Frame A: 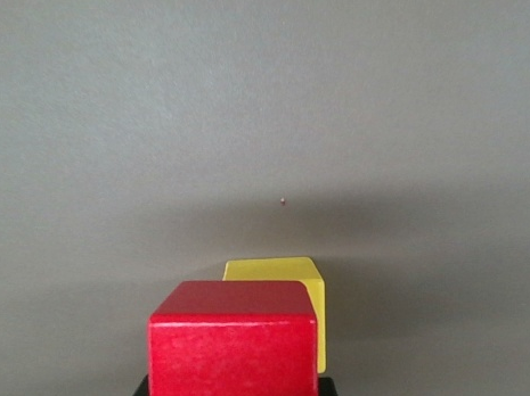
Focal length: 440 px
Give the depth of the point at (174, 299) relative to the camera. 5.7 inches
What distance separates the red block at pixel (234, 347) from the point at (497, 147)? 8.1 inches
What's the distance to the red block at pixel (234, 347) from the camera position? 4.9 inches
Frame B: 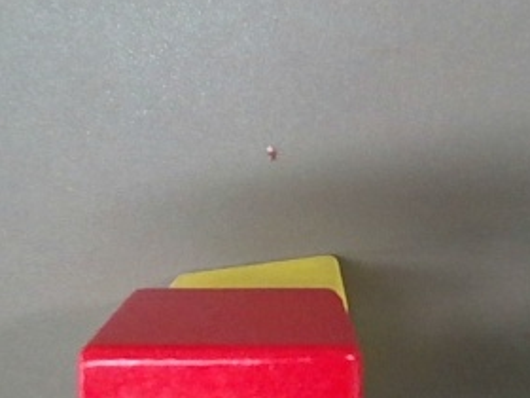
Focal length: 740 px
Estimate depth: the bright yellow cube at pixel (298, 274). 8.3 inches
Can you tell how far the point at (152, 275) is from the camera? 8.9 inches
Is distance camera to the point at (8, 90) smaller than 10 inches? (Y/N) Y
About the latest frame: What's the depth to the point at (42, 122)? 8.7 inches
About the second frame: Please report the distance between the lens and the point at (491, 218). 8.6 inches
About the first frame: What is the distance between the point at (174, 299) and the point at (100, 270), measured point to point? 5.0 inches
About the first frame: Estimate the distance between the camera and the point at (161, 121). 9.7 inches
